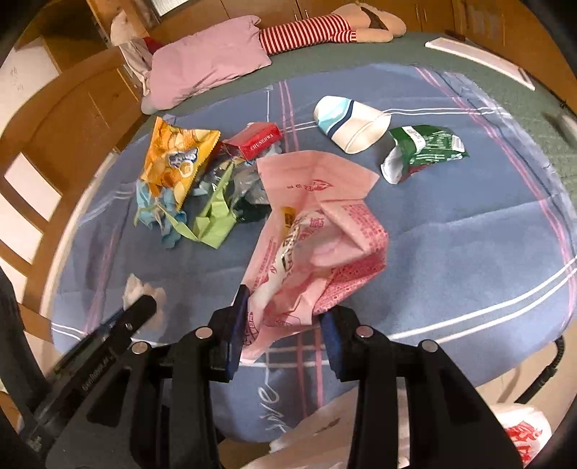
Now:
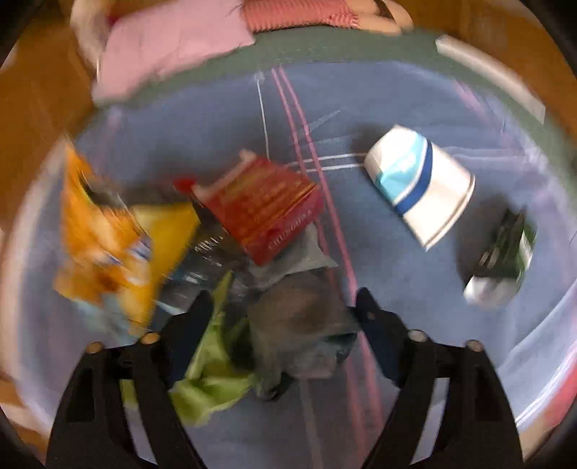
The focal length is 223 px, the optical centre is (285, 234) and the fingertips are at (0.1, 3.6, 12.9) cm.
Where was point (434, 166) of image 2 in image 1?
[354, 111]
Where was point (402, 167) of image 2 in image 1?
[333, 115]
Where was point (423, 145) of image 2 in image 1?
[348, 103]
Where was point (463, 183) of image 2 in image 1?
[373, 116]
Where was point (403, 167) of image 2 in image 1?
[333, 115]
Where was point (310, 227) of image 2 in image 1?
[274, 143]
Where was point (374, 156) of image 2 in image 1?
[315, 113]
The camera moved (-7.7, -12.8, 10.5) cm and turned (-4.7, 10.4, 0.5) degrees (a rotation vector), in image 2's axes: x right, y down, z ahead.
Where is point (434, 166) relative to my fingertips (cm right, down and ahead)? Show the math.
Match in image 1: (354, 111)
Lens distortion: too large to triangulate
Depth by eye ≈ 14.1 cm
Right of the camera ≈ 11.8 cm
Down from the camera ≈ -5.4 cm
Offset = (right, down, depth) − fingertips = (11.8, -5.4, 14.1) − (0.1, 3.6, 12.9) = (11.7, -9.0, 1.2) cm
Between the fingers? no
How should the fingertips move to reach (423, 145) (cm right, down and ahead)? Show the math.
Match in image 1: (348, 103)
Lens distortion: too large to triangulate
Depth by eye ≈ 14.3 cm
Right of the camera ≈ 11.0 cm
Down from the camera ≈ -7.1 cm
Offset = (right, down, depth) − fingertips = (11.0, -7.1, 14.3) − (0.1, 3.6, 12.9) = (10.9, -10.7, 1.4) cm
Between the fingers? no
